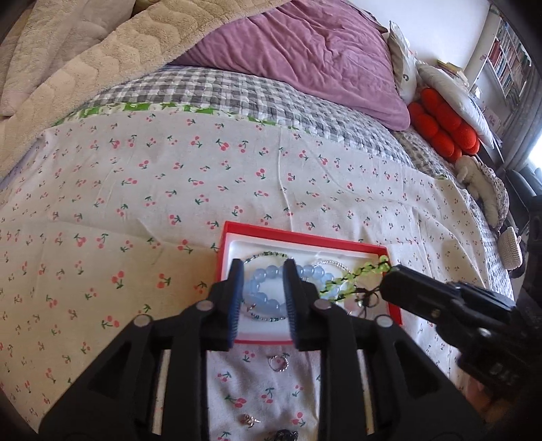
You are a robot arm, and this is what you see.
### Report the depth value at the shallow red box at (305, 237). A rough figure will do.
about 18 centimeters

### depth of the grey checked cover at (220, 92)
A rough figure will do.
about 30 centimeters

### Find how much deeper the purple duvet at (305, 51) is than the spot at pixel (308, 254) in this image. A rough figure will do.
about 23 centimeters

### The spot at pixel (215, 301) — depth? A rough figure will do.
about 8 centimeters

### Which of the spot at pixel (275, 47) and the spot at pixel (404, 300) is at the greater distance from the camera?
the spot at pixel (275, 47)

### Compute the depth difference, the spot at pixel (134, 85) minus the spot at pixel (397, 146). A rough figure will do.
about -17 centimeters

